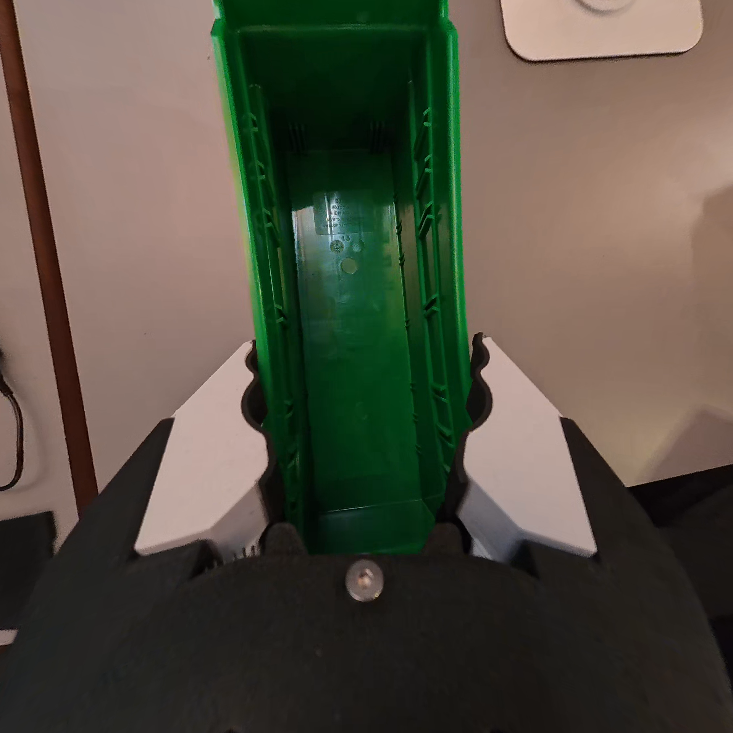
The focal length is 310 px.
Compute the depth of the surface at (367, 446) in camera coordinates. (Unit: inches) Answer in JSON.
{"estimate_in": 8.7}

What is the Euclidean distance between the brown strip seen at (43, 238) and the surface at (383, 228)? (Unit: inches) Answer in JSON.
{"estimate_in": 11.7}

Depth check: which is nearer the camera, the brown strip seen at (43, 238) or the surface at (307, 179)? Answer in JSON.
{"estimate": "surface at (307, 179)"}

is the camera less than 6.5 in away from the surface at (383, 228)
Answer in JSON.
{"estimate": false}

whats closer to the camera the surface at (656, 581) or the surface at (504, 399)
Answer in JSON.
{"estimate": "surface at (656, 581)"}

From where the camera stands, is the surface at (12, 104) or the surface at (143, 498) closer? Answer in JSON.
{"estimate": "surface at (143, 498)"}

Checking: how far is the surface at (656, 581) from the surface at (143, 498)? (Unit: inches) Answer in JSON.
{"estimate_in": 3.9}

